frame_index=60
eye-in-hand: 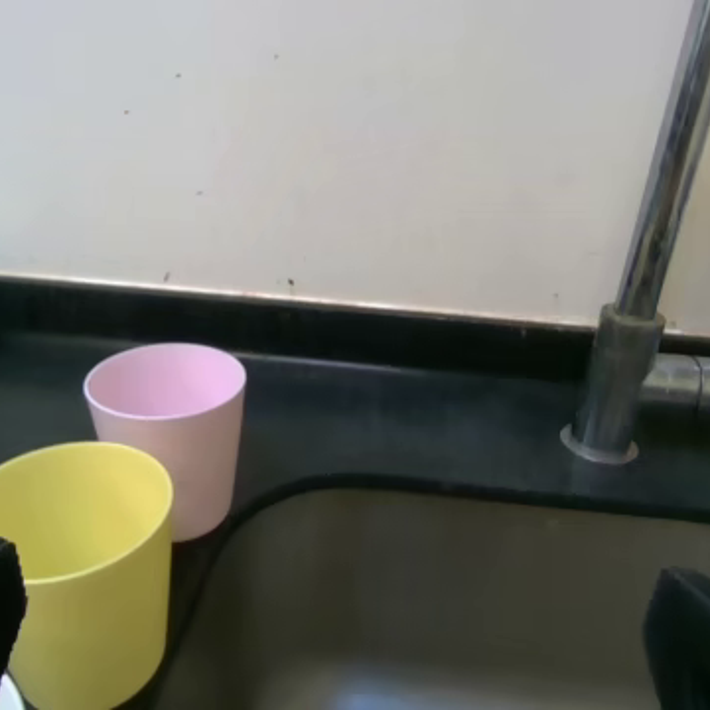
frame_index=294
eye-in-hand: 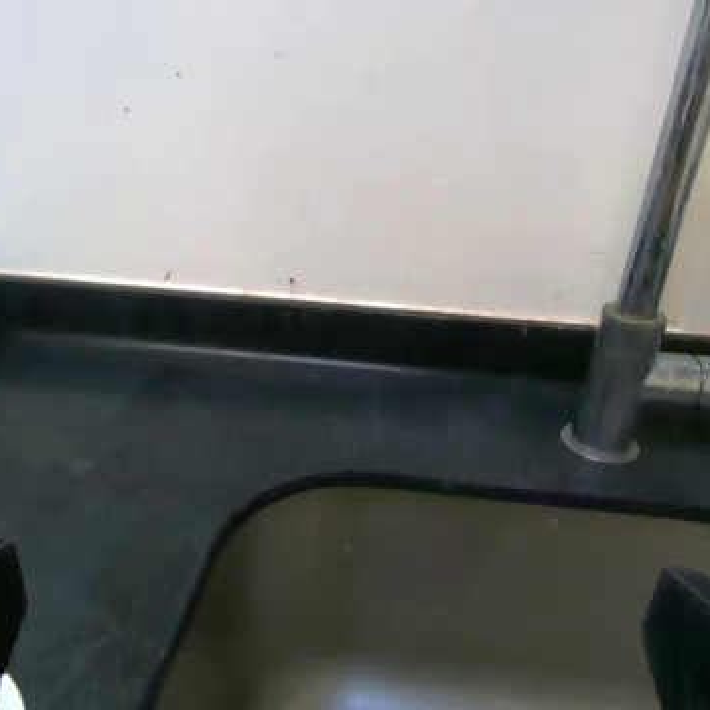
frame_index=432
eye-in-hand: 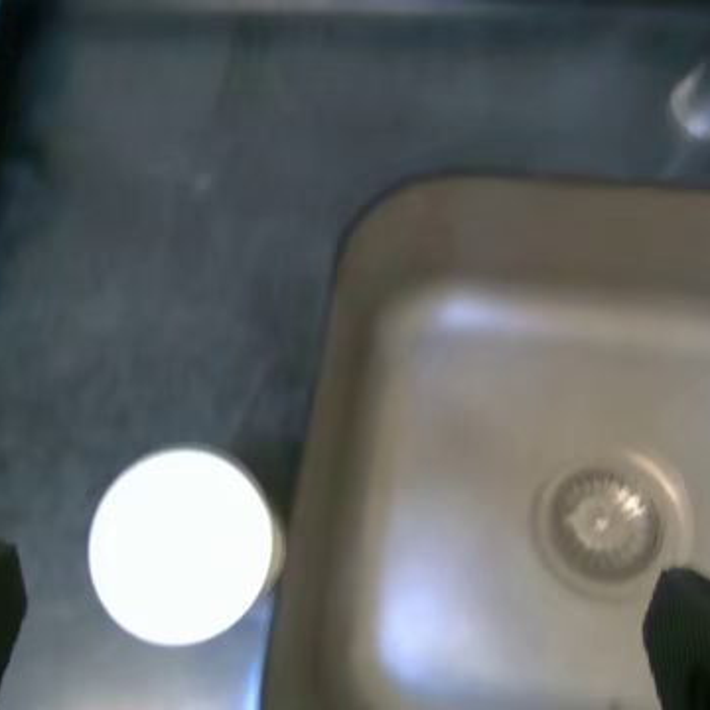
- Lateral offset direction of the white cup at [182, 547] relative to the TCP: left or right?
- left
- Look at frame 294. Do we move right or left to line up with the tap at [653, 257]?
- right
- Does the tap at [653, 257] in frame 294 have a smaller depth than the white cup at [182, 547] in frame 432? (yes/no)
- no
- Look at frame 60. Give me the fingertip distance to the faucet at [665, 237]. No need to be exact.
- approximately 329 millimetres
